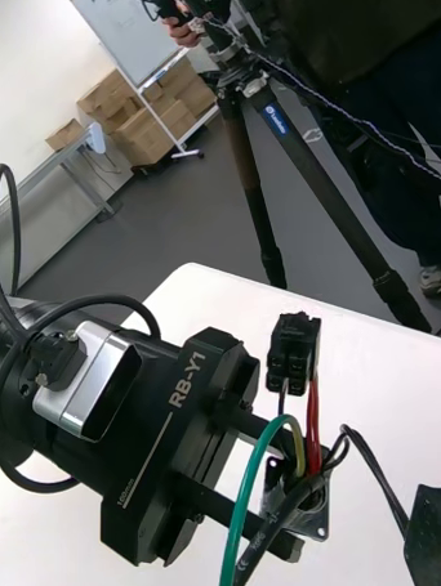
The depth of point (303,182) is 3.00 meters.
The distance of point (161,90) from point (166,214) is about 1.67 meters.
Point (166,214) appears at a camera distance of 4.07 meters.
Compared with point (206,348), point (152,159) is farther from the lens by 4.81 meters.
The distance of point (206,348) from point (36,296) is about 4.70 meters.
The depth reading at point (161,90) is 4.96 meters.
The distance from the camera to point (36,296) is 4.65 meters.
